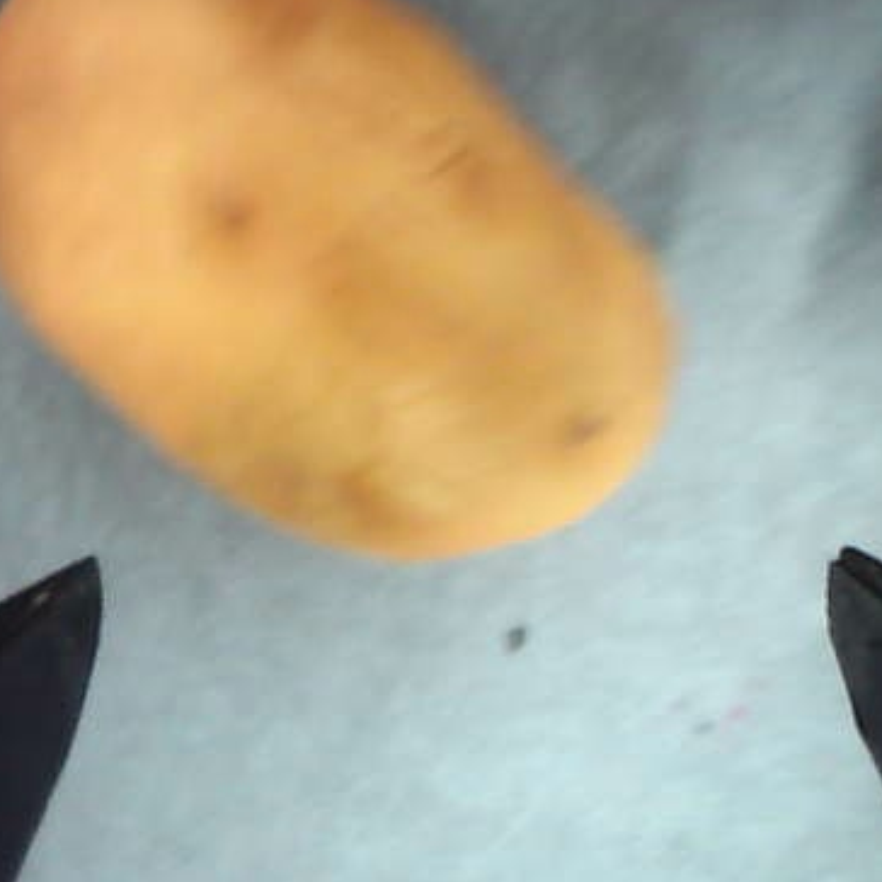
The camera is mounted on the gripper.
Query: How far must you still advance to be level with the orange-brown potato-like vegetable?
Result: Depth-wise, along the approach, the orange-brown potato-like vegetable lies in front of the fingers by 0.5 cm.
Query: Sideways, where's the orange-brown potato-like vegetable compared to the fingertips?
Result: In the left-right direction, the orange-brown potato-like vegetable is displaced from the claw by 1.7 cm to the left.
